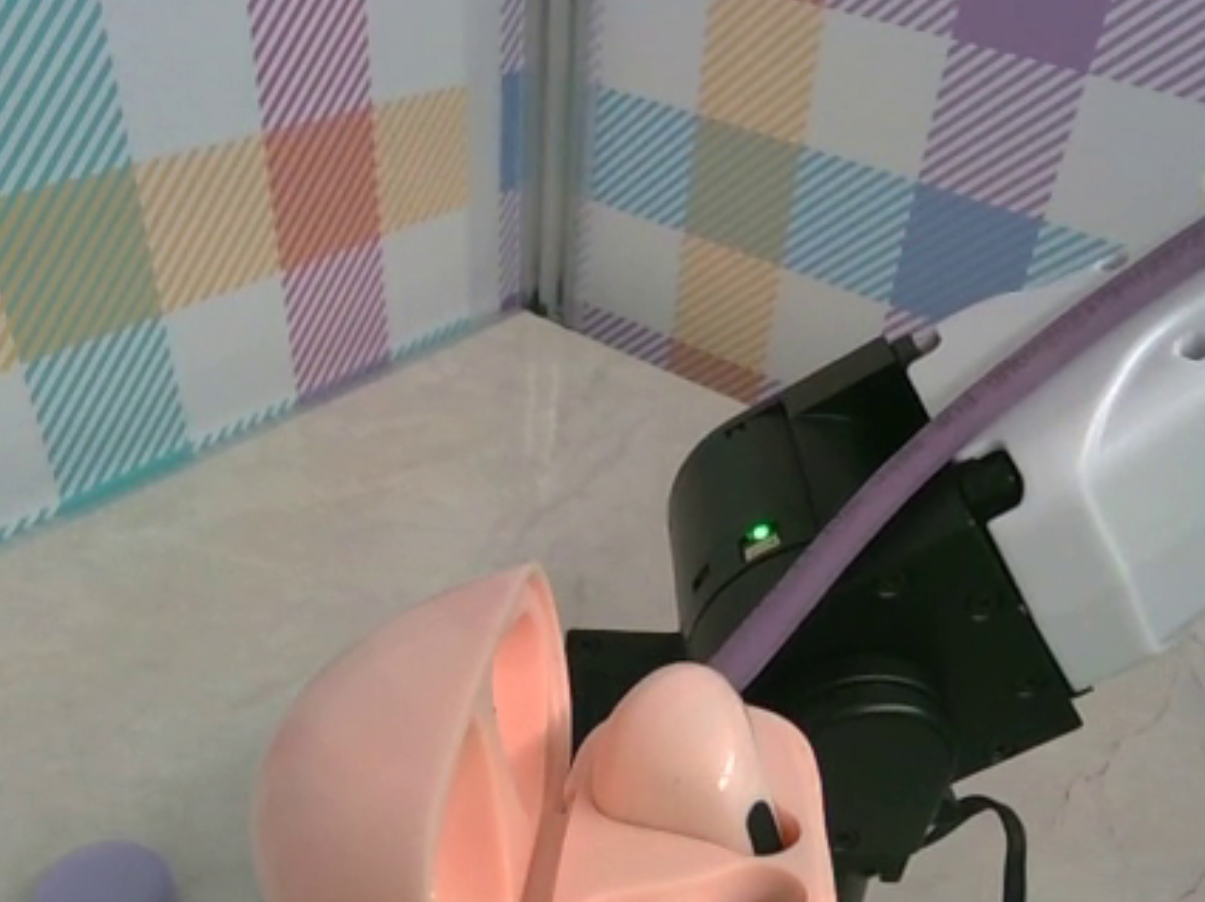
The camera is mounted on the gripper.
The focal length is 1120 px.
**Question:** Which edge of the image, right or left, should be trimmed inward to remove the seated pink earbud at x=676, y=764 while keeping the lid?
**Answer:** right

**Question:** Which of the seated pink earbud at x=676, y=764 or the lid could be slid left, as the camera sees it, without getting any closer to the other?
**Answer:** the lid

